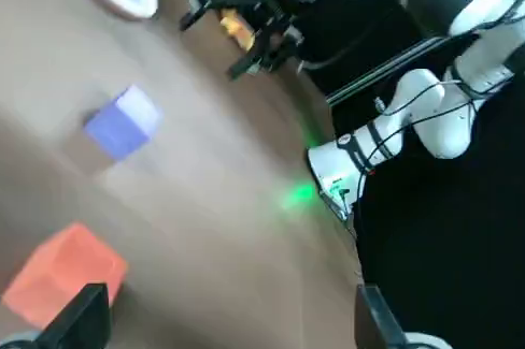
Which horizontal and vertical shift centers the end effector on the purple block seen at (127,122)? left: 148 millimetres; up: 47 millimetres
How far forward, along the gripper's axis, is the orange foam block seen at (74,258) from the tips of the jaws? about 180 millimetres
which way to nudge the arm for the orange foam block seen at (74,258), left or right left
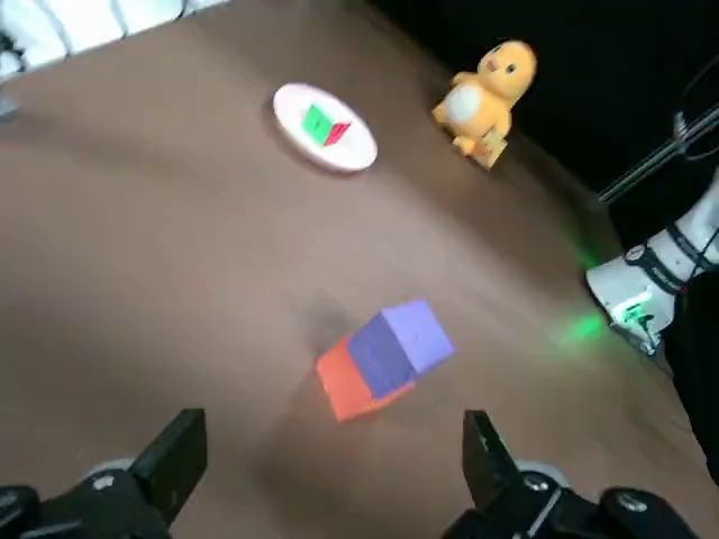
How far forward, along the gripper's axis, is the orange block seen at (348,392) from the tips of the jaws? about 244 millimetres
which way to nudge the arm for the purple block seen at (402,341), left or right right
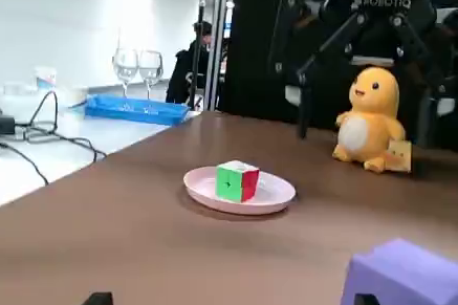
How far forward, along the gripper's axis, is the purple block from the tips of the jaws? about 65 millimetres
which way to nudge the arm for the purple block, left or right right
